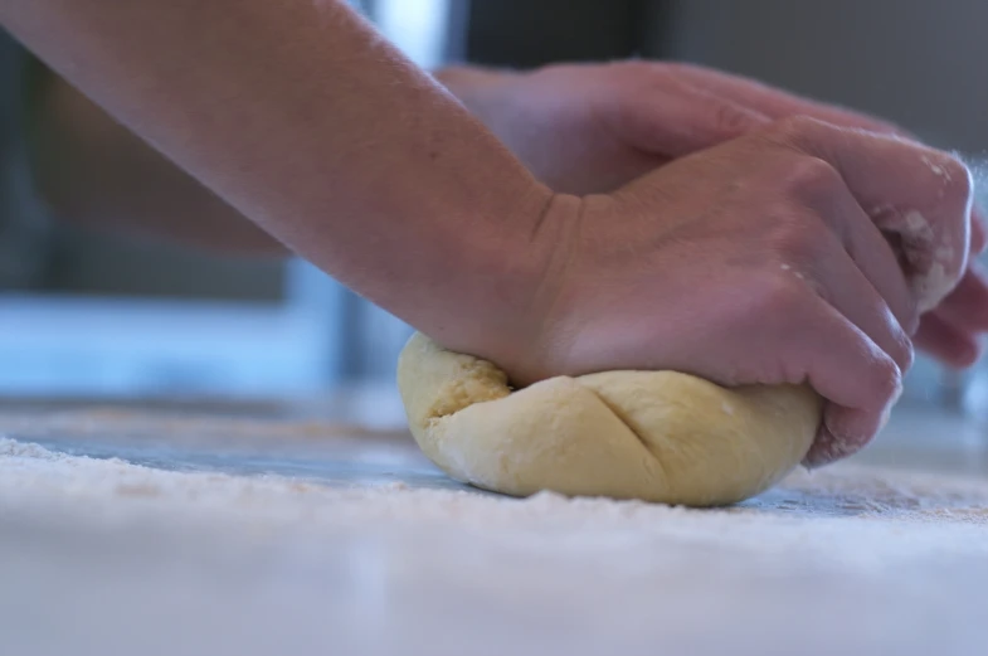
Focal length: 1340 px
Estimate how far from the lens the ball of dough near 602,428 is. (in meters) ~0.458 meters
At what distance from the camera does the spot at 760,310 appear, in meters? ~0.466 meters
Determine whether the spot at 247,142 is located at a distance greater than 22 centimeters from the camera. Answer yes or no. Yes
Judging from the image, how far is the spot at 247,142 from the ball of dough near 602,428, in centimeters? ~15.7 centimeters
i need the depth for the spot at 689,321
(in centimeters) ~46.9 centimeters
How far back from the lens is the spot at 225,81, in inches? ~18.1 inches
